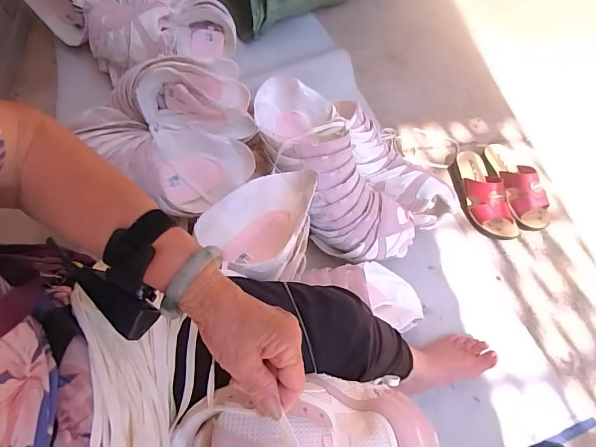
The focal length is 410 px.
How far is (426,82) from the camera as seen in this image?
116.2 cm

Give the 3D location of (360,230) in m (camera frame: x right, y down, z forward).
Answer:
(0.114, 0.014, 0.766)

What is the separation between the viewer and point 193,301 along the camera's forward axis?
0.964 feet

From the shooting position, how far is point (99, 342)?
0.34 meters

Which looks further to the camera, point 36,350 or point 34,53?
point 34,53

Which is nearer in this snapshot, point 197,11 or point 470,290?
point 470,290

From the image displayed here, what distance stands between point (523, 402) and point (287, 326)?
672 mm

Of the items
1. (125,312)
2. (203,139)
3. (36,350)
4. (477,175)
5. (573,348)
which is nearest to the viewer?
(36,350)

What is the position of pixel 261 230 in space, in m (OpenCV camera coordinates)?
(-0.053, 0.010, 0.573)

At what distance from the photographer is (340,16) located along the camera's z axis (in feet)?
4.20

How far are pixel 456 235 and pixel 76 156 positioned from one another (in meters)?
0.81

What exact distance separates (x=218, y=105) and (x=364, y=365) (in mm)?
514

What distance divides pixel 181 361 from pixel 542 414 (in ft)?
2.29

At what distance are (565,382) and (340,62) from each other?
907mm

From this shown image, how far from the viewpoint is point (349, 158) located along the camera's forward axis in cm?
74.7

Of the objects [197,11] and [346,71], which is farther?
[346,71]

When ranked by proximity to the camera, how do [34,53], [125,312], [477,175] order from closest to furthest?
[125,312] → [477,175] → [34,53]

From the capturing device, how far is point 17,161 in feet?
0.92

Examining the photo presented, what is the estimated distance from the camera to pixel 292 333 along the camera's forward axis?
0.30 metres

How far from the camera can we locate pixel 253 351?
285mm

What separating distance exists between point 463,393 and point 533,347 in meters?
0.17

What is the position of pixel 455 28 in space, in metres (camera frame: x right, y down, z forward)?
(0.454, -0.567, 1.214)

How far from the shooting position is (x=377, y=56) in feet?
3.94
